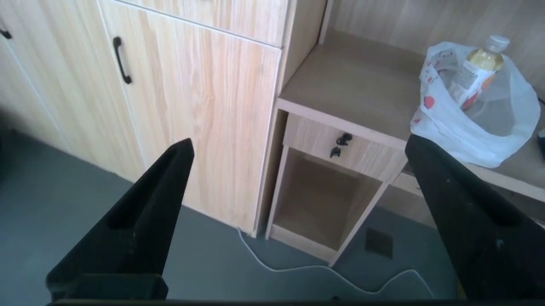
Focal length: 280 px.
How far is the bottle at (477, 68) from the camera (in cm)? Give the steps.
Physical size ≈ 6.6 cm
Endpoints: (465, 60), (493, 79)
Apparent size = sqrt((493 - 465)^2 + (79 - 60)^2) = 34 px
Distance = focal length * physical size / apparent size = 280 * 6.6 / 34 = 54.4 cm
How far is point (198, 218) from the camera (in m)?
1.076
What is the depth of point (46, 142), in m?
1.119
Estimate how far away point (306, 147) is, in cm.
67.0
